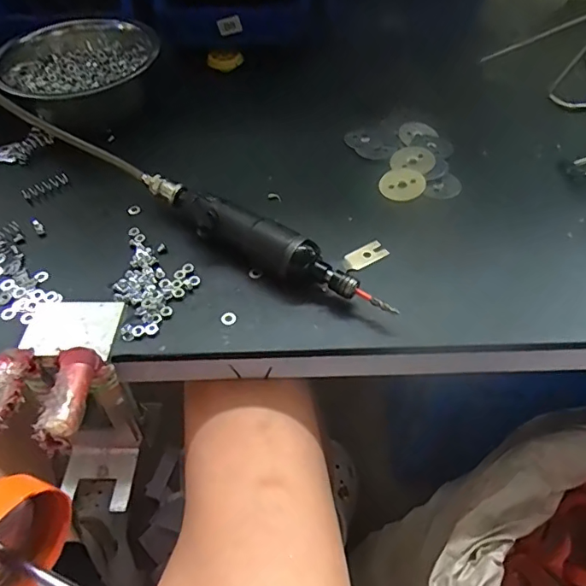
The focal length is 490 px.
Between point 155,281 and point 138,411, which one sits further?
point 138,411

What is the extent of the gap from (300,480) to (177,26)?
21.96 inches

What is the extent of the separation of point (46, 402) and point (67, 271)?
0.504 feet

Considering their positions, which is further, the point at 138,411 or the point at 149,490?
the point at 149,490

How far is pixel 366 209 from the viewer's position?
49.4cm

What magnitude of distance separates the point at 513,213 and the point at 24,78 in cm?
58.0

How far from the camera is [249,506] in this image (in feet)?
1.234

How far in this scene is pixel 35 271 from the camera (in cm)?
46.2

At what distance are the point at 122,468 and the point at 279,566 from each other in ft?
0.615

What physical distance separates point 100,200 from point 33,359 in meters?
0.211

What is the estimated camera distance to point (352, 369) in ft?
1.379

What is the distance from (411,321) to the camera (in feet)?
1.345

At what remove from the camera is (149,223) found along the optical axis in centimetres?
49.2

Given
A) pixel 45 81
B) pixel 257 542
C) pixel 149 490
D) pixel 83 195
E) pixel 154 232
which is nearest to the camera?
pixel 257 542

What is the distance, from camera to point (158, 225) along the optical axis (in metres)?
0.484

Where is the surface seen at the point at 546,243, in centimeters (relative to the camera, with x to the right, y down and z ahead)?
(24.1, -4.7, 46.5)

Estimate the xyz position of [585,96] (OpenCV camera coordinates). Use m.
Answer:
(0.353, -0.237, 0.591)

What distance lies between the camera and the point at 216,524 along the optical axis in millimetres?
378

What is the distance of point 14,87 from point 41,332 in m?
0.344

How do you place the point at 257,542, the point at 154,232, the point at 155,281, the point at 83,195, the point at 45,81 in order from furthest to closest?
the point at 45,81
the point at 83,195
the point at 154,232
the point at 155,281
the point at 257,542

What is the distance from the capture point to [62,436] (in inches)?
12.78

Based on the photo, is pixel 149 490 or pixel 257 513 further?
pixel 149 490

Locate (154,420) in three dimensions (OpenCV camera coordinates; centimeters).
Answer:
(-15.0, 13.8, 53.1)
